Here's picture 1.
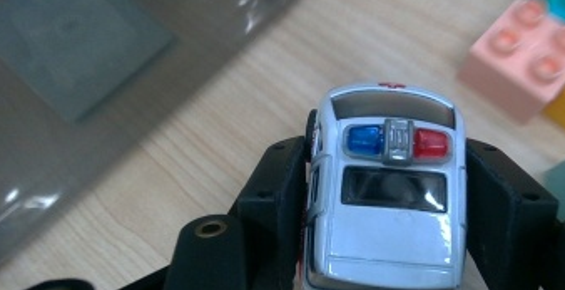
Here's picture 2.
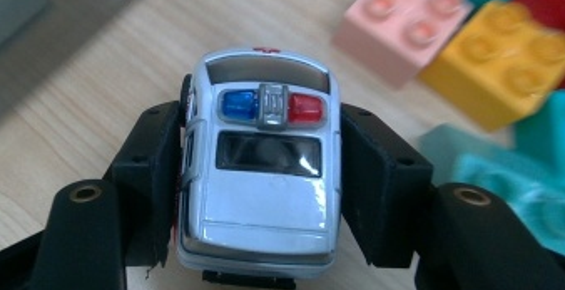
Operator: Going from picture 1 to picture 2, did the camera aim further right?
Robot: yes
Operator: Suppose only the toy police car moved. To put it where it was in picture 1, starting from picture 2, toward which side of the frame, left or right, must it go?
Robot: right
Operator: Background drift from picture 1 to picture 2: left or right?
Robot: left
